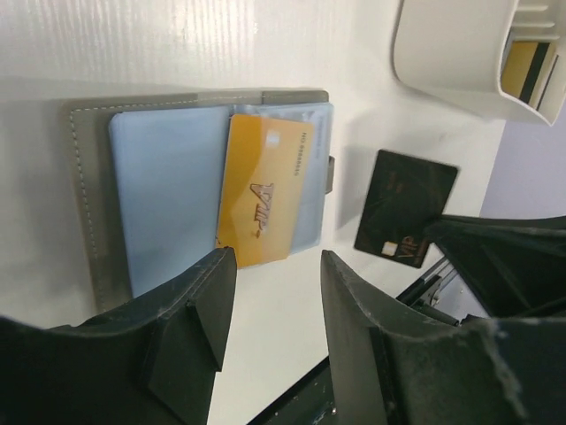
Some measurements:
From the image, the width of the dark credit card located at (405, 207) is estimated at 5.1 cm.
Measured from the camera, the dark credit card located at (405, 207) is 24.1 cm away.
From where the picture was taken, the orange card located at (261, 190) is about 19.0 cm away.
